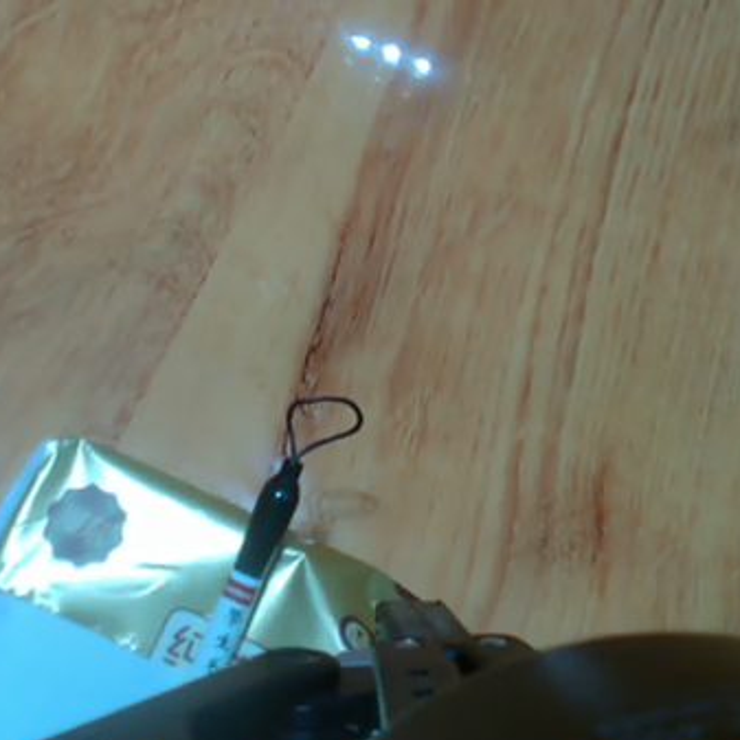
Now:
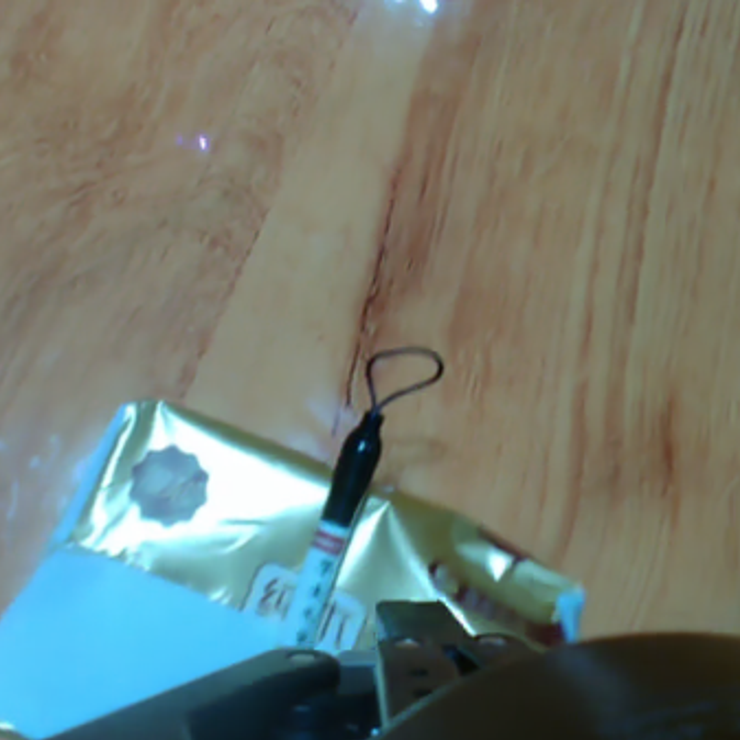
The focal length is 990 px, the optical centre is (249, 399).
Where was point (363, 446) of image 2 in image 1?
[280, 495]
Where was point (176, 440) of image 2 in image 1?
[96, 479]
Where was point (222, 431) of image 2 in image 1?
[146, 473]
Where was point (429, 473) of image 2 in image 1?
[358, 527]
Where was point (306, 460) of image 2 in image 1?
[229, 507]
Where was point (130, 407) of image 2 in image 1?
[52, 443]
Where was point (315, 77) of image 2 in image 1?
[269, 128]
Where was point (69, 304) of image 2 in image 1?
[9, 339]
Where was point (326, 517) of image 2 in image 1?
[238, 566]
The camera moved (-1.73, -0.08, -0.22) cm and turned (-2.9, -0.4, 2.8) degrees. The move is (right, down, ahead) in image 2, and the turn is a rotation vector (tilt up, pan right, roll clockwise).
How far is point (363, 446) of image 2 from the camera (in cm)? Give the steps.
Match in image 1: (280, 495)
Lens distortion: small
With the camera's turn undone = (280, 495) rotated by (2.9, 0.4, -2.8) degrees = (290, 443)
Shift in x = 290 - 363 = -73 px
Pixels from centre = 290 - 249 = 41 px
Depth = (focal length * move right - pixels from centre * move ahead) / shift = (990 * (-1.73) - 41 * (-0.22)) / (-73) = (-1712.7 - (-9.02)) / (-73) = -1703.68 / (-73) = 23.3 cm
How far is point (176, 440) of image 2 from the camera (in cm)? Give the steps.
Match in image 1: (96, 479)
Lens distortion: small
With the camera's turn undone = (96, 479) rotated by (2.9, 0.4, -2.8) degrees = (106, 436)
Shift in x = 106 - 176 = -70 px
Pixels from centre = 106 - 249 = -143 px
Depth = (focal length * move right - pixels from centre * move ahead) / shift = (990 * (-1.73) - (-143) * (-0.22)) / (-70) = (-1712.7 - 31.46) / (-70) = -1744.16 / (-70) = 24.9 cm
